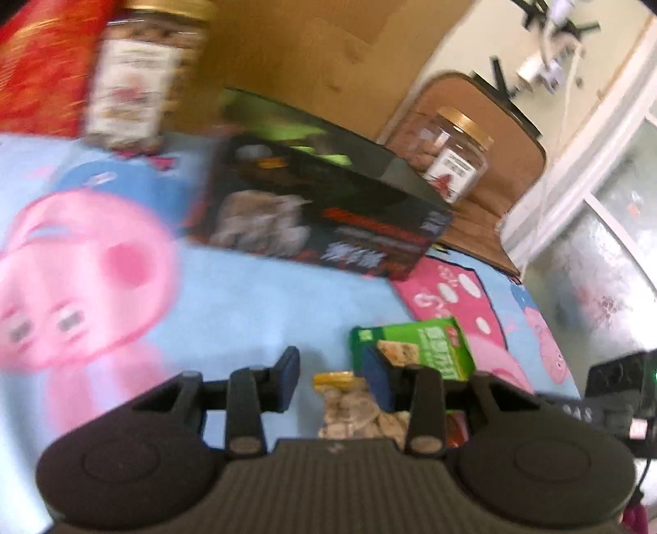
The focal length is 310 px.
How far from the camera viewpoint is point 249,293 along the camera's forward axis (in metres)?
0.182

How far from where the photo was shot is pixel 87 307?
4.59 inches

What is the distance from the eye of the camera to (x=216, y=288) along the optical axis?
0.172 meters

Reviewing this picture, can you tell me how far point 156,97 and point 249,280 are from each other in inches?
7.12

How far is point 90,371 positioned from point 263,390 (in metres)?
0.087

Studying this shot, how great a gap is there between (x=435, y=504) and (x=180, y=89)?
1.003 feet

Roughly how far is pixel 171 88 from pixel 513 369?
432mm

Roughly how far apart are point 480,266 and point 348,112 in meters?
0.301

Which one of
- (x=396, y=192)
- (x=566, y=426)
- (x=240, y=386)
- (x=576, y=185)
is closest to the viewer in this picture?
(x=566, y=426)

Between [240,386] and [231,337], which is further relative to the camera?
[231,337]

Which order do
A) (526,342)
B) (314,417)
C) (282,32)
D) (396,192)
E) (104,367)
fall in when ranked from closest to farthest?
1. (104,367)
2. (314,417)
3. (396,192)
4. (282,32)
5. (526,342)

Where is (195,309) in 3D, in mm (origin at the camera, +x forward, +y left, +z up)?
(154, 76, -15)

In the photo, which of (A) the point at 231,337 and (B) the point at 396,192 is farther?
(B) the point at 396,192

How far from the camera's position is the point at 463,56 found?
1.084ft

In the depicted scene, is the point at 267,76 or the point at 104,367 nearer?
the point at 104,367

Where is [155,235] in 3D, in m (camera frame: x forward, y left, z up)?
(0.171, 0.115, 0.030)

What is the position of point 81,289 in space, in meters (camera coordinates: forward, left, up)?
(0.120, 0.133, -0.004)

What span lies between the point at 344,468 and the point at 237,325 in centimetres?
12.3

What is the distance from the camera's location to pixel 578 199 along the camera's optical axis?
0.476 metres

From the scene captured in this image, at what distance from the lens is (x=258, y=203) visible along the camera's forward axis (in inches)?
6.97

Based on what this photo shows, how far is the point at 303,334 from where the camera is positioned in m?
0.182

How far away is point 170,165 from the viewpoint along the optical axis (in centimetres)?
23.0

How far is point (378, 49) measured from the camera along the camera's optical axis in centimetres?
31.3
